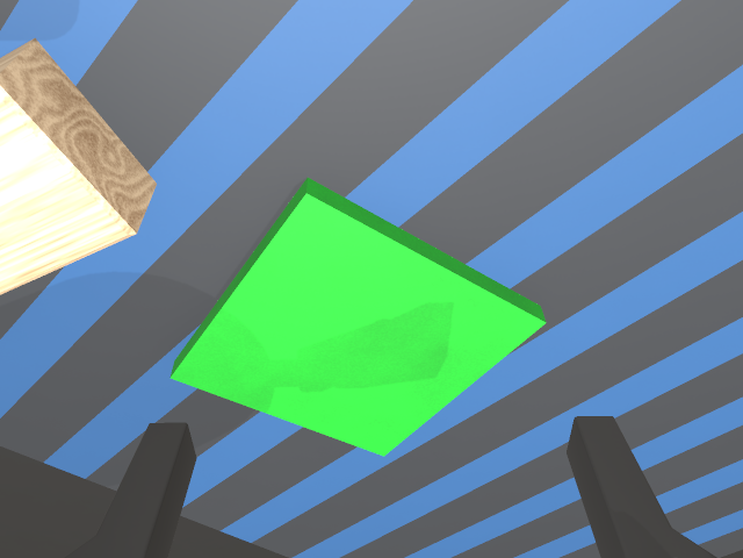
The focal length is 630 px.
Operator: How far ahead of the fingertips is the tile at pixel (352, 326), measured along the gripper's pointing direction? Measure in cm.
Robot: approx. 6.8 centimeters
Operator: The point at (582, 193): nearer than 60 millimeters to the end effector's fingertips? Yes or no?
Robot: no
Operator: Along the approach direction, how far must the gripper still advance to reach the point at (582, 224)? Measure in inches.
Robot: approx. 2.9 inches
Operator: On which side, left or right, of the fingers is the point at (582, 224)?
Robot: right
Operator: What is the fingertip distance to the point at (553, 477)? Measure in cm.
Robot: approx. 18.2 centimeters
